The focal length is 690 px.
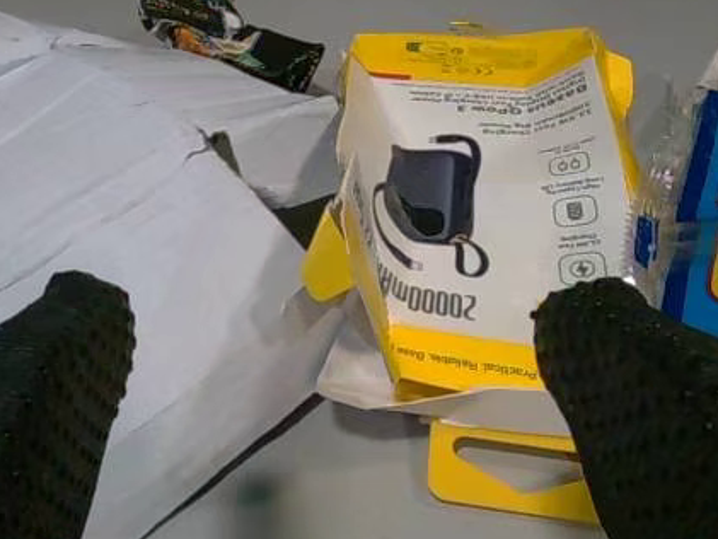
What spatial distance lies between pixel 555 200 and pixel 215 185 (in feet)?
0.340

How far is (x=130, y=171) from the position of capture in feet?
0.600

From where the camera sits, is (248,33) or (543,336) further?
(248,33)

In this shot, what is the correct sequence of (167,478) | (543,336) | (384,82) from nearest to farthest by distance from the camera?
(543,336), (167,478), (384,82)

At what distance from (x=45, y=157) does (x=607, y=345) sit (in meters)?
0.166

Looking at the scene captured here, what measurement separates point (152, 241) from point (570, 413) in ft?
0.368

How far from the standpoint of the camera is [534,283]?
19.1cm

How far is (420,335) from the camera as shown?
0.175 meters

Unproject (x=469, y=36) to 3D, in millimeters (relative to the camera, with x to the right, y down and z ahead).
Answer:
(49, -104, 310)

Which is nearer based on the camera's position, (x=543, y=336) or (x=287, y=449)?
(x=543, y=336)

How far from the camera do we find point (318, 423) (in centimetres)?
17.5

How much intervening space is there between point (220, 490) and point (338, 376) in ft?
0.125

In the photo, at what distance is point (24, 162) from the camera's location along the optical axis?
0.634 ft

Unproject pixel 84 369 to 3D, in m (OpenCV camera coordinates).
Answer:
(-0.032, 0.012, 0.079)

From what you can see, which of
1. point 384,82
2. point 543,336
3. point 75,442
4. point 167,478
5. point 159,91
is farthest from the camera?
point 384,82

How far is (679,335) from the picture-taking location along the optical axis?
81mm

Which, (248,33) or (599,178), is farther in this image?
(248,33)

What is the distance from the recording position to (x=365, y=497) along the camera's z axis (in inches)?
6.25

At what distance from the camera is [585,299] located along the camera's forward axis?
9.3 centimetres

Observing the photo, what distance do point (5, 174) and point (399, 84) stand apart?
0.158 meters

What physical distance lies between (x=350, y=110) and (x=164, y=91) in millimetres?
60

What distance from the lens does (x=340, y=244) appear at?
0.157 m

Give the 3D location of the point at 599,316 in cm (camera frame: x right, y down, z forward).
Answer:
(2.9, 0.6, 8.9)
